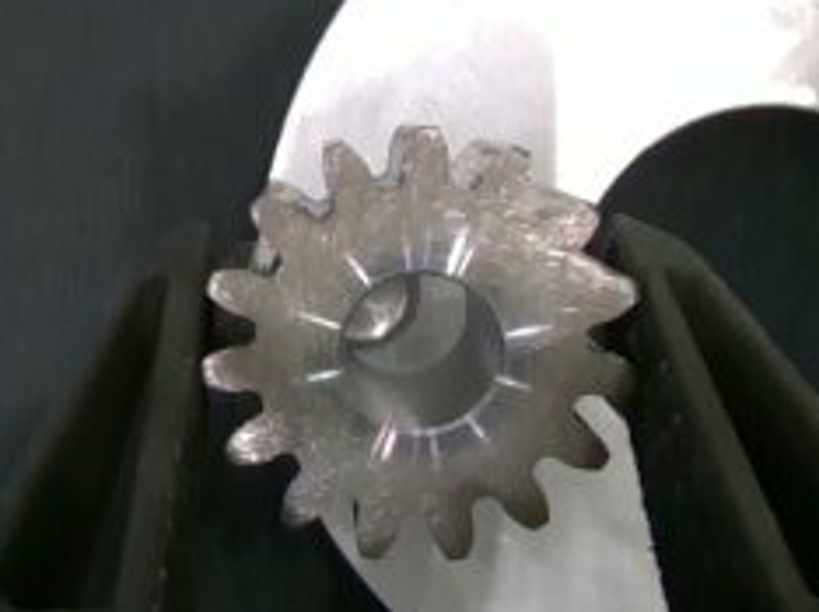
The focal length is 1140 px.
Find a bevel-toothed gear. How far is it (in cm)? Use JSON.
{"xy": [428, 295], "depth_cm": 11.1}
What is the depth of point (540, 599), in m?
0.162
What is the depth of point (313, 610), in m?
0.176
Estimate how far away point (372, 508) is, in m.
0.107
